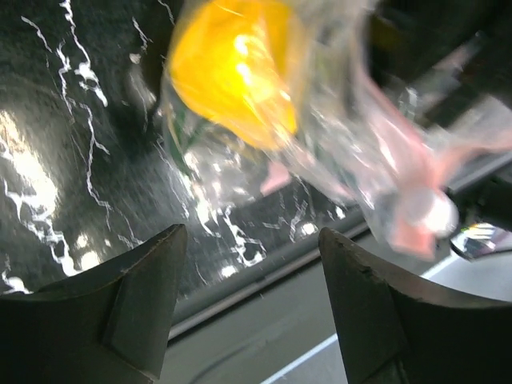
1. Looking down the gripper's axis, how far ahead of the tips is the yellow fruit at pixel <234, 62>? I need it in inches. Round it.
2 inches.
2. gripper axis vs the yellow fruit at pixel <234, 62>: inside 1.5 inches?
No.
